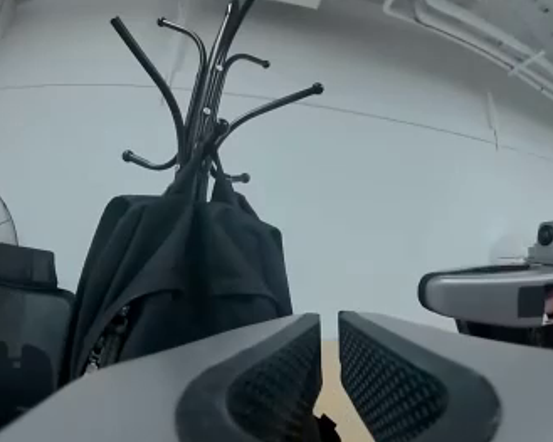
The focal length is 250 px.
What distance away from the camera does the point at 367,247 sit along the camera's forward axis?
142.3 centimetres

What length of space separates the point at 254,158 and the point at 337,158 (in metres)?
0.48

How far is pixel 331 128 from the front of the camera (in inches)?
57.13

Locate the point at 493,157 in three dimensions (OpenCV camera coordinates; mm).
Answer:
(1814, -496, 1619)

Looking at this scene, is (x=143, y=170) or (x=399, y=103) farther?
(x=399, y=103)

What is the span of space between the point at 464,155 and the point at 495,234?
2.242ft

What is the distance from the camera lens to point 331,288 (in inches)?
54.40

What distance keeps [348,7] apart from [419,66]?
29.74 inches

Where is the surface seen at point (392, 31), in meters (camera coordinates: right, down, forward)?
(0.901, -1.543, 1.568)

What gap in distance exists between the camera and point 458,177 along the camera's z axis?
155.2 centimetres

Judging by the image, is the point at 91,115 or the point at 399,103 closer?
the point at 91,115

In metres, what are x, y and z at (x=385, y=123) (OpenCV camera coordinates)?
(0.720, -0.647, 1.502)

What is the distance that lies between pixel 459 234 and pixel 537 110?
82.21 inches

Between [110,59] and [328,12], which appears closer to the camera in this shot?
[110,59]

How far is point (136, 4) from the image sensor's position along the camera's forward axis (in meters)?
1.36

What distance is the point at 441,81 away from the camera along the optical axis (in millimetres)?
1598

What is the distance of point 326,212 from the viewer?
1411 mm

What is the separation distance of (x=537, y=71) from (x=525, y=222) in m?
1.43

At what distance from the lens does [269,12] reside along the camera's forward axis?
1.46 metres

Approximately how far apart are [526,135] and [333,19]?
2238mm

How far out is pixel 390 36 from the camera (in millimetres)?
1562
